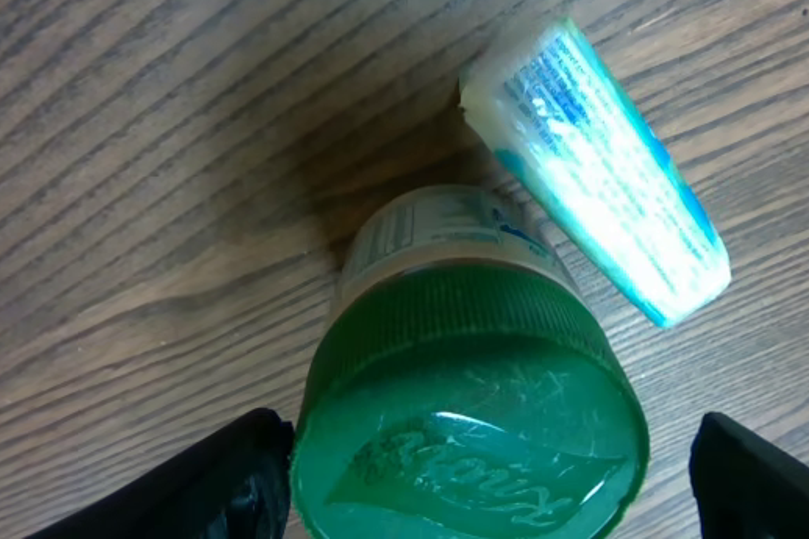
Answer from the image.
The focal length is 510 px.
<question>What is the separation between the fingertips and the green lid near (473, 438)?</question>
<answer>The gap is 12 millimetres.</answer>
